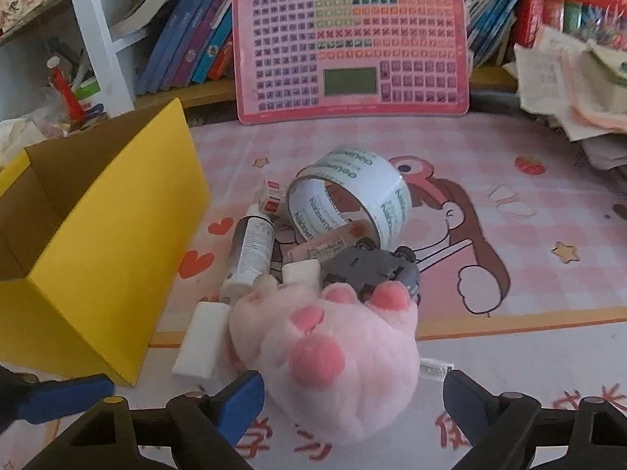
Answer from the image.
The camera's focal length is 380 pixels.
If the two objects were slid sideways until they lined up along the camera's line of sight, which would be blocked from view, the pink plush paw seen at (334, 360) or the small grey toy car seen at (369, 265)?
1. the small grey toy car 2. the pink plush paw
1.

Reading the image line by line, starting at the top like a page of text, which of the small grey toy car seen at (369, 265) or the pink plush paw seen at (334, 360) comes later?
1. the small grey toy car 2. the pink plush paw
2.

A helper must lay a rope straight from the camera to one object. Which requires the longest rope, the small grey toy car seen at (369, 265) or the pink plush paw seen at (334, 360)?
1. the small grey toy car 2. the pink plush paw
1.

